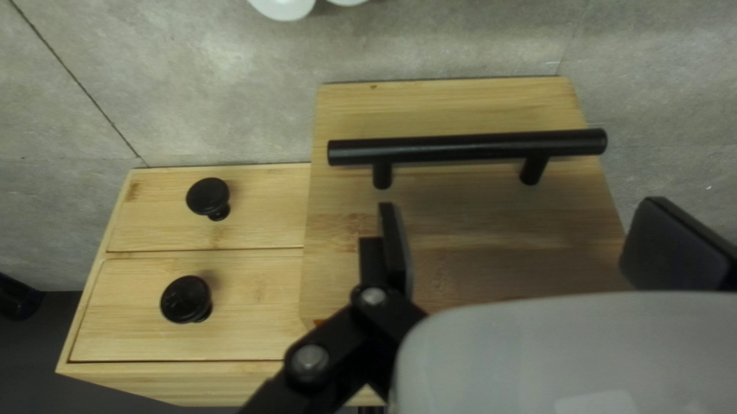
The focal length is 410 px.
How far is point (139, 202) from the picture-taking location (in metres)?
0.35

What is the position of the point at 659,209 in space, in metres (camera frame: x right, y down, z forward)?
(0.097, 0.000, 0.136)

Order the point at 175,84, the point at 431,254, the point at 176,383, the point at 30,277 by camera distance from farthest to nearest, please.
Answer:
the point at 30,277 > the point at 176,383 > the point at 175,84 > the point at 431,254

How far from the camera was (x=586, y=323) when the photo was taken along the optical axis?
77 mm

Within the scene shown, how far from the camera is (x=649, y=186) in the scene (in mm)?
364

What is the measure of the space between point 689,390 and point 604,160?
31.1cm

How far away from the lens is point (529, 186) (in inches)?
9.30

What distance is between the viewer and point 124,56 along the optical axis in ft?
0.86

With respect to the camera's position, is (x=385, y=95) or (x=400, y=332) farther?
(x=385, y=95)

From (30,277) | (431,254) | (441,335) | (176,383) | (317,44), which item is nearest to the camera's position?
(441,335)

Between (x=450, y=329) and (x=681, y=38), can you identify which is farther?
(x=681, y=38)

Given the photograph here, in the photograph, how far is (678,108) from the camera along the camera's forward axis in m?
0.28

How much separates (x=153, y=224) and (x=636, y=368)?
353 mm

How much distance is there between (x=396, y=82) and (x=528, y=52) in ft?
0.27

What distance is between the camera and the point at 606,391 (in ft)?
0.21

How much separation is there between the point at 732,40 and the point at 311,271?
0.27m

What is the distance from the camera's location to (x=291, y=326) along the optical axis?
297 mm

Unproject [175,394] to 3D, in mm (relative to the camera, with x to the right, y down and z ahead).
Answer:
(-172, 167, 374)

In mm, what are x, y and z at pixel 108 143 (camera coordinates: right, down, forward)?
(-211, -55, 341)

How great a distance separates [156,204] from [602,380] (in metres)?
0.36

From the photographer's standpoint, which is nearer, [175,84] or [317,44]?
[317,44]

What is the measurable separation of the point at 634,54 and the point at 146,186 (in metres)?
0.38

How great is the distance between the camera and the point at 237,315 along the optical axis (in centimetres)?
30.3
